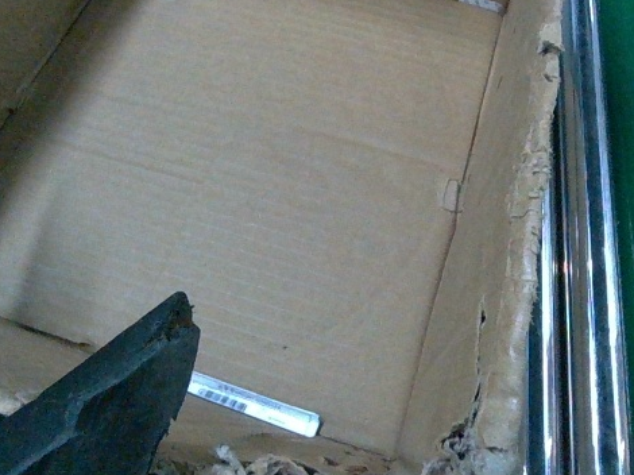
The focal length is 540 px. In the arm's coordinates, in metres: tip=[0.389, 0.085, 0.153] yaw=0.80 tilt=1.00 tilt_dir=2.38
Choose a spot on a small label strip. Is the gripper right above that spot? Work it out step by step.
Small label strip: at (238, 398)
Going straight down, the gripper lands at: (390, 412)
Offset right in the picture ≈ -0.078 m
Offset up in the picture ≈ 0.005 m
Picture right, in the arm's axes = (cos(yaw), sin(yaw)) = (cos(0.80), sin(0.80)) = (0.697, 0.717)
Picture up, in the arm's axes = (-sin(yaw), cos(yaw)) = (-0.717, 0.697)
Move = offset right × picture right + offset up × picture up = -0.078 × (0.697, 0.717) + 0.005 × (-0.717, 0.697) = (-0.058, -0.052) m
Target = tip + move = (0.389, 0.085) + (-0.058, -0.052) = (0.331, 0.033) m
Distance to move = √((-0.058)² + (-0.052)²) = 0.078 m
Lined up (within 0.02 m)? 0.078 ≥ 0.02, so no
